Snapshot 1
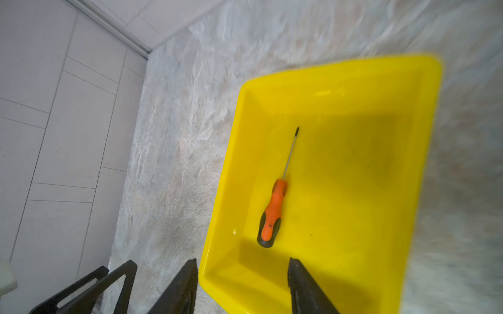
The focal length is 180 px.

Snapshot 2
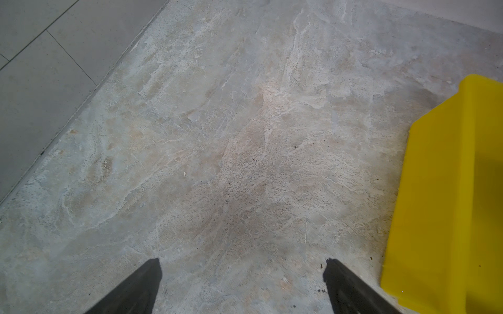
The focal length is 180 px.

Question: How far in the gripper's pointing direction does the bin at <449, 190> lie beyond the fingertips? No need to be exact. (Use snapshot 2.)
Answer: ~6cm.

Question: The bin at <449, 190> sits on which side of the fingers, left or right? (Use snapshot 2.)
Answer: Right.

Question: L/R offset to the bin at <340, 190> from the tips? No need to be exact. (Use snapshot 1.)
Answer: 12cm right.

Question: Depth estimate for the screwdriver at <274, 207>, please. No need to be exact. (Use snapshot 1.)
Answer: ~24cm.

